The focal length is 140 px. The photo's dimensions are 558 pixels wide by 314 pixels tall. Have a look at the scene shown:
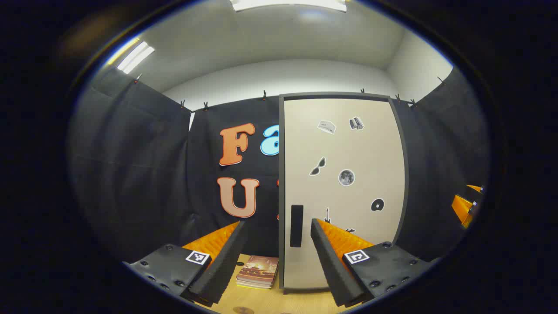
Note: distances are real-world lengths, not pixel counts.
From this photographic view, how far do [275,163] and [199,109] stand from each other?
2.924ft

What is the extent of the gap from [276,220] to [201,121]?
1056mm

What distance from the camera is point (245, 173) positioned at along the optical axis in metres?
0.914

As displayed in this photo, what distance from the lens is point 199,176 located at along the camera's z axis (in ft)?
3.072

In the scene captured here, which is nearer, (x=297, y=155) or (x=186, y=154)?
(x=297, y=155)

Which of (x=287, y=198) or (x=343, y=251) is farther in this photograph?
(x=287, y=198)

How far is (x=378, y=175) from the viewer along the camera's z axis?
32.7 centimetres

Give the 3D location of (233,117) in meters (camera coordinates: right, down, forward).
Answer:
(-0.349, -0.365, 1.014)

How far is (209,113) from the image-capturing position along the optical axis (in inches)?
41.12

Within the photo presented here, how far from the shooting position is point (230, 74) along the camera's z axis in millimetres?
1767

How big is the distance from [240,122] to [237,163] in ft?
1.156

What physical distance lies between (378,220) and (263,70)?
7.604 feet

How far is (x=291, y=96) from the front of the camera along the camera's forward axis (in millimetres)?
439

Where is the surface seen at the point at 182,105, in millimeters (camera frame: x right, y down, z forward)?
(-840, -522, 920)

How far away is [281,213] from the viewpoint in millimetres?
368

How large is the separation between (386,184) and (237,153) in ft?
2.898

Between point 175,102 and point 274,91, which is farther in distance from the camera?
point 274,91

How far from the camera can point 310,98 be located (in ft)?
1.416

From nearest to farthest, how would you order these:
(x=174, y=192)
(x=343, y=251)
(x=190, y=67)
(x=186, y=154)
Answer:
(x=343, y=251)
(x=174, y=192)
(x=186, y=154)
(x=190, y=67)

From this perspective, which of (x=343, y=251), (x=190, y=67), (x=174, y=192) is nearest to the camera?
(x=343, y=251)

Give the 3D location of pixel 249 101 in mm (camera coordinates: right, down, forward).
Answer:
(-237, -523, 1032)

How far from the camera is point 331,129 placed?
38.2 cm

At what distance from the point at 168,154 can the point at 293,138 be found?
92.9 centimetres
